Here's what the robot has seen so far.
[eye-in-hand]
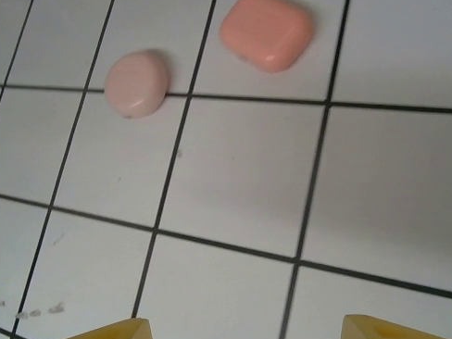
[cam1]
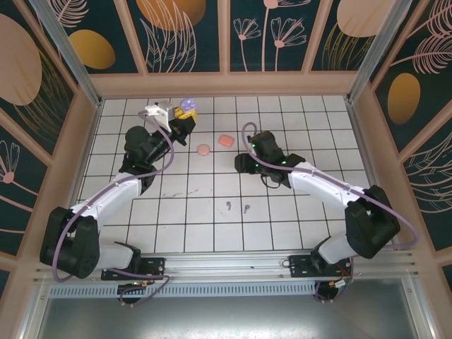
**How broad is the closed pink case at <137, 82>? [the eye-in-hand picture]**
49 mm

